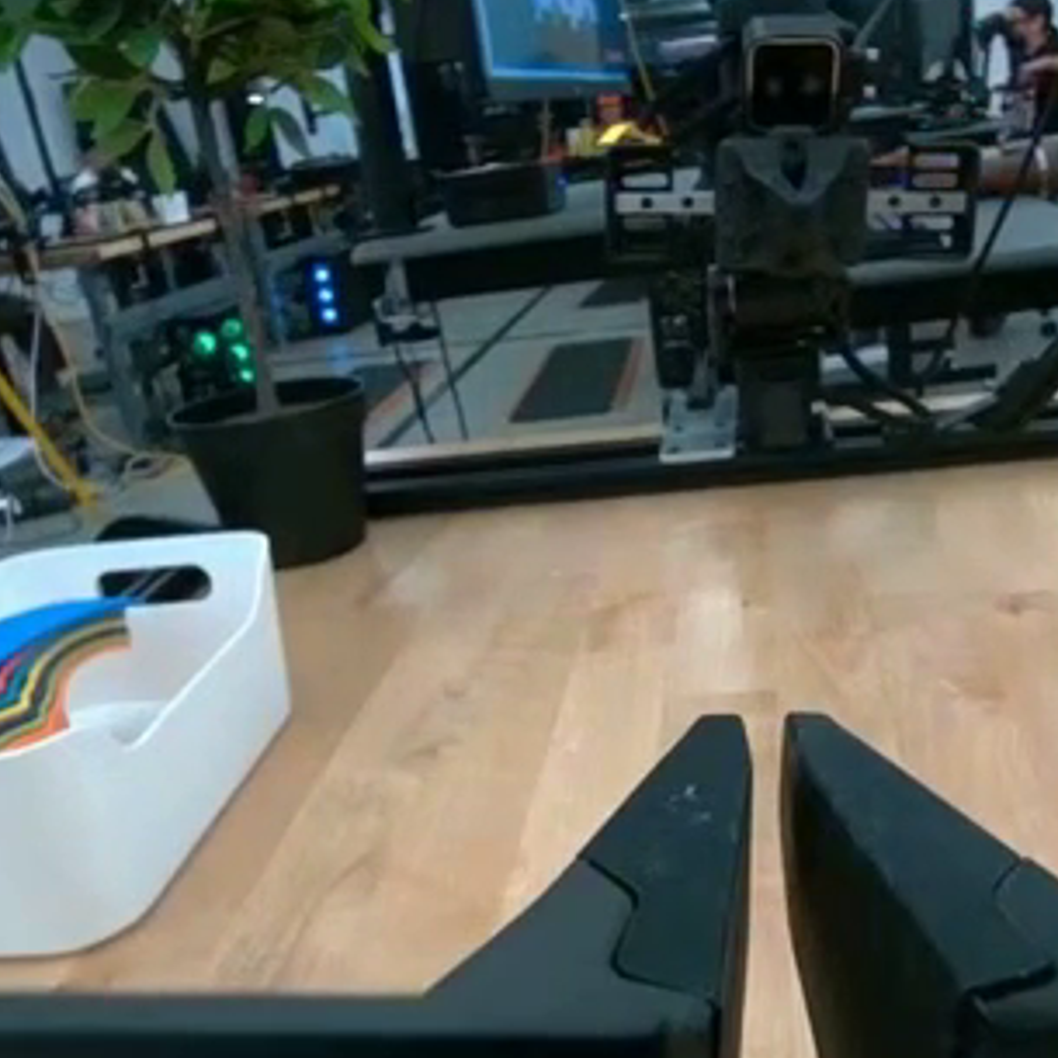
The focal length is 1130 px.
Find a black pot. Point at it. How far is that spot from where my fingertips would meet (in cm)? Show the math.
Where the fingertips would meet: pixel (772, 783), depth ≈ 11.0 cm
Black pot: pixel (279, 459), depth ≈ 67.6 cm
Forward = object depth - fingertip depth = 67.6 - 11.0 = 56.6 cm
Right of the fingertips ≈ -24.5 cm
Down from the fingertips ≈ -9.6 cm
Distance = sqrt(forward^2 + right^2 + down^2) = sqrt(56.6^2 + (-24.5)^2 + (-9.6)^2) = 62.4 cm
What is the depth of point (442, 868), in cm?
40.1
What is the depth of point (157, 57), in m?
0.576
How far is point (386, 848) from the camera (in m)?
0.418
